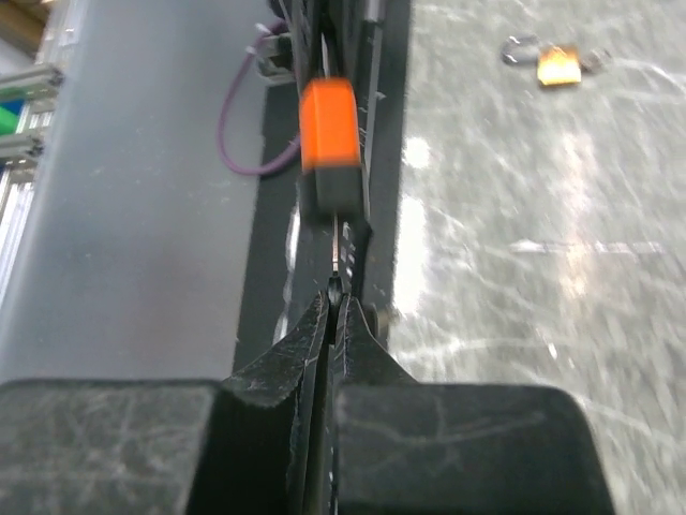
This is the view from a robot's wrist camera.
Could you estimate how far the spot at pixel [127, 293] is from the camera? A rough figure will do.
0.49 m
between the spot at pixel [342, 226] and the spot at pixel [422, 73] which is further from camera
the spot at pixel [422, 73]
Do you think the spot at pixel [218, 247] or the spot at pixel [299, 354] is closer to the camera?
the spot at pixel [299, 354]
